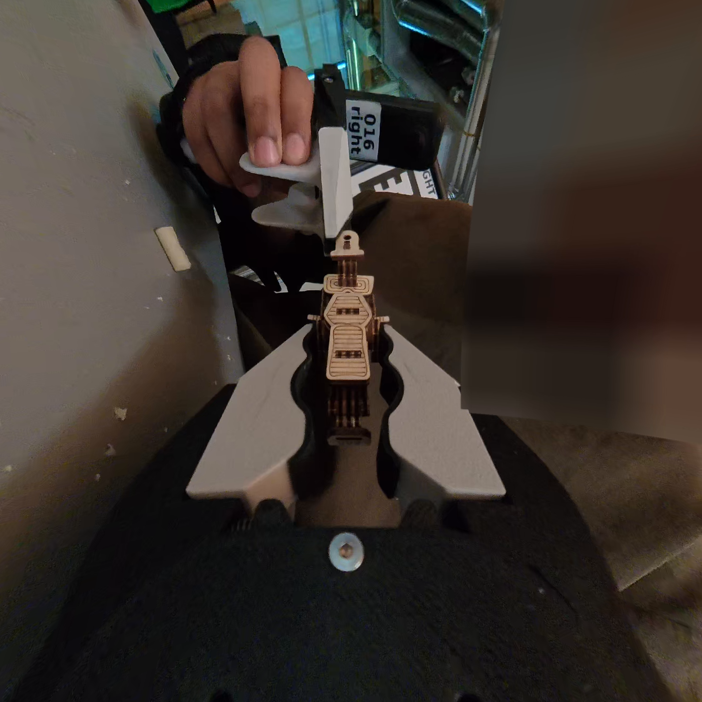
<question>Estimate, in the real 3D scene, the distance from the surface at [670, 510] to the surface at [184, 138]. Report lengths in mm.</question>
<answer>426 millimeters</answer>
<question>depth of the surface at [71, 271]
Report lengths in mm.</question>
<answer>105 millimeters</answer>
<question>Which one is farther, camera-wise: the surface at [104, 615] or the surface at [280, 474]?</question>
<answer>the surface at [280, 474]</answer>
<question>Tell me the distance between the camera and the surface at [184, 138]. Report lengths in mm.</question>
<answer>211 millimeters</answer>
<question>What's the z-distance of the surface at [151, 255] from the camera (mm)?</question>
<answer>163 millimeters</answer>
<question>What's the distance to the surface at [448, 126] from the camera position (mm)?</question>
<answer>2796 millimeters</answer>
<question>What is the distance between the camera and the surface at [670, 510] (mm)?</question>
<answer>201 millimeters</answer>
